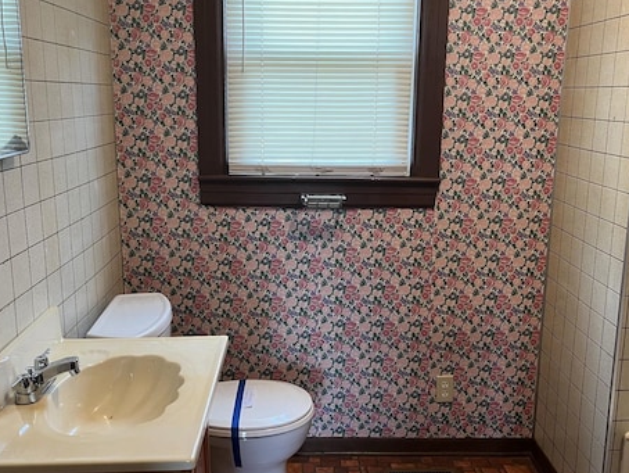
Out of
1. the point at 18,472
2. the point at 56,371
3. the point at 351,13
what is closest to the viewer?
the point at 18,472

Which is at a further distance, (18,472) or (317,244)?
(317,244)

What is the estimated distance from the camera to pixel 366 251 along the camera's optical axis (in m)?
2.71

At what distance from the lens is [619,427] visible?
2.20 m

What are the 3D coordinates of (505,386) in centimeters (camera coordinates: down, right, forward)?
(62, 79, 284)

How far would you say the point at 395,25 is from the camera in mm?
2577

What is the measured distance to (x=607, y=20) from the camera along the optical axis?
88.5 inches

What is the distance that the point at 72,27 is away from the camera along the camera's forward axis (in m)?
2.14

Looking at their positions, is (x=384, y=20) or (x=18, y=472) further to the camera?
(x=384, y=20)

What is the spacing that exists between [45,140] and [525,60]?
1.73m

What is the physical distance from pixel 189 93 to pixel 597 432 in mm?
1868

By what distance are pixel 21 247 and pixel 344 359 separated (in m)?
1.45

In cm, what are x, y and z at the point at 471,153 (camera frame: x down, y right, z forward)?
(-32, 60, 266)

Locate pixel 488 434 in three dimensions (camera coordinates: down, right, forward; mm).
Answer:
(835, 733, 2892)

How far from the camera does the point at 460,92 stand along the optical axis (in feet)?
8.58

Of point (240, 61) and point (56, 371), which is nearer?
point (56, 371)

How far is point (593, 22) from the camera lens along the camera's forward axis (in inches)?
92.7

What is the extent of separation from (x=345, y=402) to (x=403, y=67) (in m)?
1.36

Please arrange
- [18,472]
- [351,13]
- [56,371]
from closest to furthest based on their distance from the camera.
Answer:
1. [18,472]
2. [56,371]
3. [351,13]

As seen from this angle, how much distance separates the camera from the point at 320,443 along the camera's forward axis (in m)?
2.88

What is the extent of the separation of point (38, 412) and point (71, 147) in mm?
880

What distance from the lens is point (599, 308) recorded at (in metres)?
2.27

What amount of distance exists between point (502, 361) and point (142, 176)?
162 centimetres
